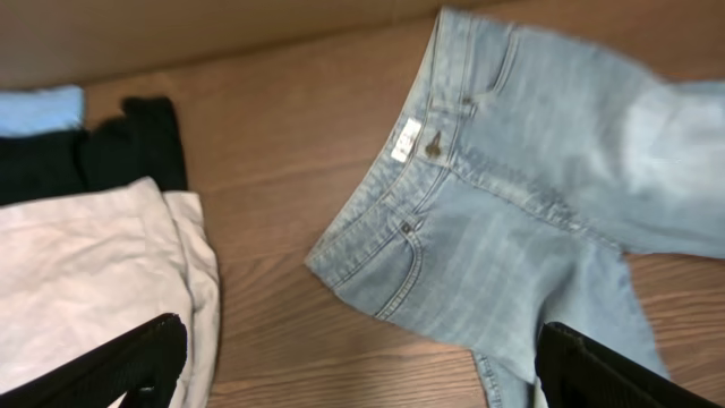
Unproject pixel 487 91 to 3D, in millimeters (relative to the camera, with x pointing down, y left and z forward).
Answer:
(-135, -146, 435)

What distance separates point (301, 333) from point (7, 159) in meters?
0.373

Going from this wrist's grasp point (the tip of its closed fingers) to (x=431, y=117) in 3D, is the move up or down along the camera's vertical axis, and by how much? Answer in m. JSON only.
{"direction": "up", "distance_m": 0.137}

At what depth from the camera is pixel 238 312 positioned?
40.7cm

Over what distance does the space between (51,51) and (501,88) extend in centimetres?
49.7

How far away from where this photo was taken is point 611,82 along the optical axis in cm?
41.9

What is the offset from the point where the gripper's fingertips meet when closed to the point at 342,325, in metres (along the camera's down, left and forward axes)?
(0.098, 0.023, 0.306)

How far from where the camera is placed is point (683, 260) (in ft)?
1.302

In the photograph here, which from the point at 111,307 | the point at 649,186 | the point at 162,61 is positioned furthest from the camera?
the point at 162,61

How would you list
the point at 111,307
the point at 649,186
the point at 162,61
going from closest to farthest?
the point at 111,307 < the point at 649,186 < the point at 162,61

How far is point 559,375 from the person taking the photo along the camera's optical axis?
0.085 meters

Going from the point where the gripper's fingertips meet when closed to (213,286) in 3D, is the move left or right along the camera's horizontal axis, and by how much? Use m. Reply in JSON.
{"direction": "left", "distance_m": 0.159}

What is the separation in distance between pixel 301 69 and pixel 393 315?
30.9 cm

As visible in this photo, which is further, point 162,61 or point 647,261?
point 162,61

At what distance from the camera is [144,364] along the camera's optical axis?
0.256 ft

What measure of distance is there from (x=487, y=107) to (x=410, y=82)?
0.313ft

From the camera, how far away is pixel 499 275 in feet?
1.315

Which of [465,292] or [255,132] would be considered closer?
[465,292]

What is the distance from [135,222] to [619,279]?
1.749ft

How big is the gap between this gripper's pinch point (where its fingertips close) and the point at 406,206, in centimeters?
32.8

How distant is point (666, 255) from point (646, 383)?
43.9cm

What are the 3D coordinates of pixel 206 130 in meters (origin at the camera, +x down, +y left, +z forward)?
(-0.090, 0.190, 0.442)

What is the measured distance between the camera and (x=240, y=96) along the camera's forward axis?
0.447m

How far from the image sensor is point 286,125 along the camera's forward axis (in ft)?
1.440

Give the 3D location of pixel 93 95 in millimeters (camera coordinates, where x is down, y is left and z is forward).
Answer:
(-137, 338, 455)

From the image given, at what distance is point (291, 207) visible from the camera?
1.388 feet

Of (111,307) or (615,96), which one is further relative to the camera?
(615,96)
